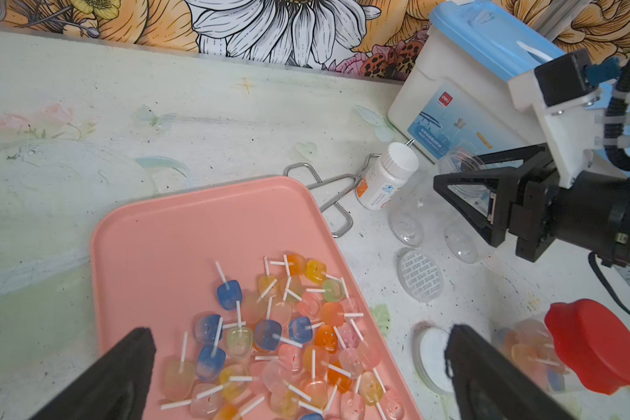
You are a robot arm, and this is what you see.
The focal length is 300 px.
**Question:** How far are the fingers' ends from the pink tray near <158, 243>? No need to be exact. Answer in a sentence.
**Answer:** The gap from the gripper tips to the pink tray near <158, 243> is around 0.23 m.

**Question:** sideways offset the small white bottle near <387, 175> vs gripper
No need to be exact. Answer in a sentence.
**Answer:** Taken left-right from the claw, the small white bottle near <387, 175> is located 0.10 m right.

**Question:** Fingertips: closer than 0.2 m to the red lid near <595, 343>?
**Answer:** no

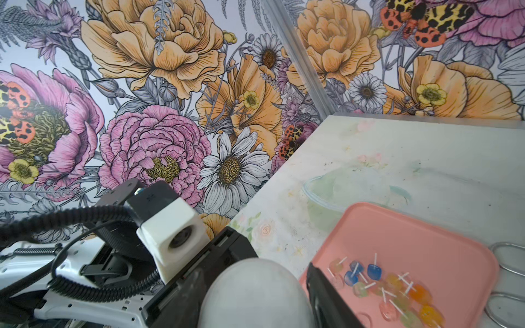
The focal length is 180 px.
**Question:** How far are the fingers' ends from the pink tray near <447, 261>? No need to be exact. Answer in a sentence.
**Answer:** The gap from the gripper tips to the pink tray near <447, 261> is around 0.35 m.

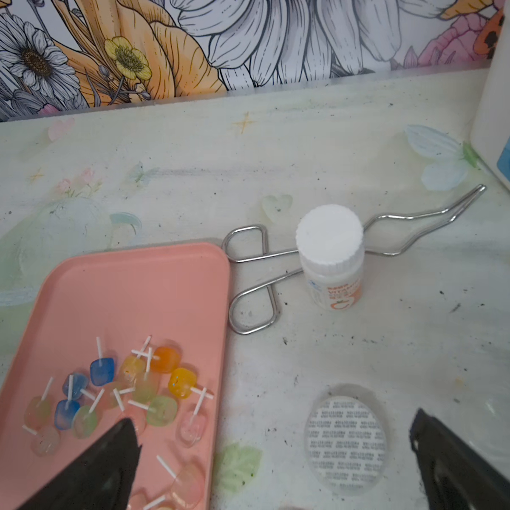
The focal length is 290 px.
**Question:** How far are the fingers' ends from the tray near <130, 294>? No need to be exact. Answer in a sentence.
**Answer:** The gap from the gripper tips to the tray near <130, 294> is around 0.25 m.

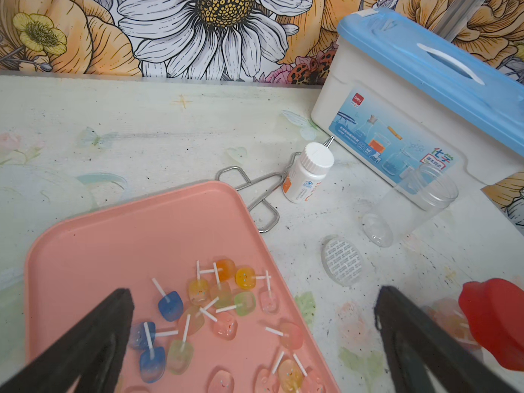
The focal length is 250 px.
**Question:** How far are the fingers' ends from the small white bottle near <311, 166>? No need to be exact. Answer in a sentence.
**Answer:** The gap from the gripper tips to the small white bottle near <311, 166> is around 0.25 m.

